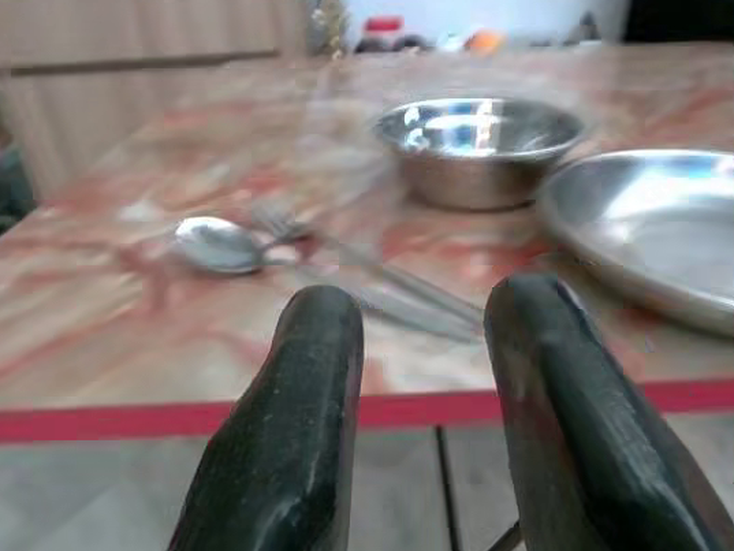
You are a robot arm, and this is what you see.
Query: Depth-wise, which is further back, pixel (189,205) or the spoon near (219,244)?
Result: pixel (189,205)
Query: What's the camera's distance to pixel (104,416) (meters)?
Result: 0.221
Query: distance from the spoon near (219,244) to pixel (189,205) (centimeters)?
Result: 9.7
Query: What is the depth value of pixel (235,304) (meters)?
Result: 0.270
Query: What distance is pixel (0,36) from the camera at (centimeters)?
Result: 105.2
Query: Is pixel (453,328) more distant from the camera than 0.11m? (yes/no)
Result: yes
